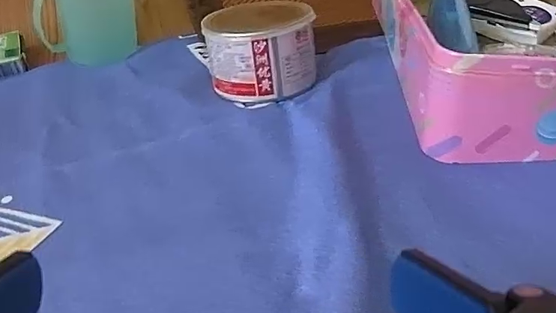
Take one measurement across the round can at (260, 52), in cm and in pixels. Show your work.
Actual size: about 8.0 cm
Opposite edges: (208, 60), (314, 44)
Size in the image = sqrt((314 - 208)^2 + (60 - 44)^2) = 107 px
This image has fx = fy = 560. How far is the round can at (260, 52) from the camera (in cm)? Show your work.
Distance from the camera = focal length * actual size / size in the image = 560 * 8.0 / 107 = 41.9 cm
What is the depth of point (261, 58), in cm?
40.0
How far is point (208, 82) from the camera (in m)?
0.450
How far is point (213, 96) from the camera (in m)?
0.427
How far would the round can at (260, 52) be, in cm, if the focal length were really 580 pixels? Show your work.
Distance from the camera = focal length * actual size / size in the image = 580 * 8.0 / 107 = 43.4 cm
